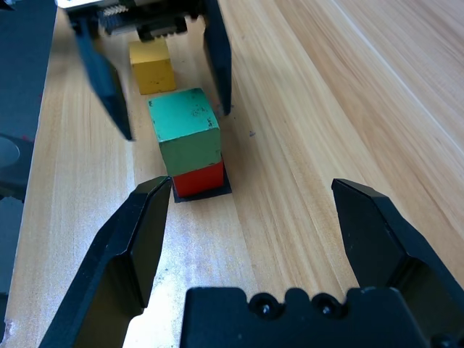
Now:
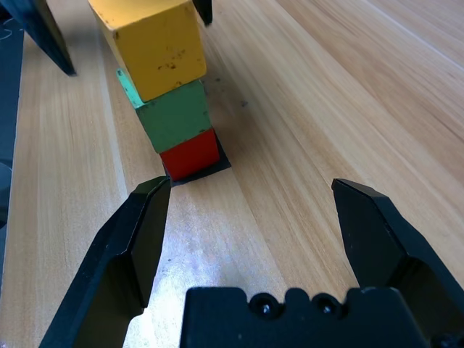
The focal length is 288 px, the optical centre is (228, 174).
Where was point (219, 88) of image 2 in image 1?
[231, 114]
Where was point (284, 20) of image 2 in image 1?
[301, 56]
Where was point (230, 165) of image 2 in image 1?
[231, 191]
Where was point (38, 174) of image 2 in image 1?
[55, 168]
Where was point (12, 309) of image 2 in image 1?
[22, 292]
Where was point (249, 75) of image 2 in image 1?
[260, 106]
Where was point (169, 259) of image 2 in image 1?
[166, 269]
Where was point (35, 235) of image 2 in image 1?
[47, 226]
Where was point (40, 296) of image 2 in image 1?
[47, 284]
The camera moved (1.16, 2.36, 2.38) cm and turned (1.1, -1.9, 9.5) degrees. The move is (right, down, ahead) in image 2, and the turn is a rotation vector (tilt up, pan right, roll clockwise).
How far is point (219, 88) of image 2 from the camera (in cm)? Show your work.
In image 1: (231, 114)
Lens distortion: small
Corrected for the turn = (231, 114) rotated by (-1.1, 1.9, -9.5) degrees = (231, 119)
Parallax in y = 119 - 88 = 31 px
Pixels from centre = 119 - 174 = -55 px
Depth = (focal length * move down - pixels from centre * move ahead) / parallax = (288 * 2.36 - (-55) * 2.38) / 31 = (679.68 - (-130.9)) / 31 = 810.58 / 31 = 26.1 cm
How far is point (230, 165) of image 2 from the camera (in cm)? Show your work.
In image 1: (231, 191)
Lens distortion: small
Corrected for the turn = (231, 191) rotated by (-1.1, 1.9, -9.5) degrees = (244, 195)
Parallax in y = 195 - 165 = 30 px
Pixels from centre = 195 - 174 = 21 px
Depth = (focal length * move down - pixels from centre * move ahead) / parallax = (288 * 2.36 - 21 * 2.38) / 30 = (679.68 - 49.98) / 30 = 629.7 / 30 = 21.0 cm
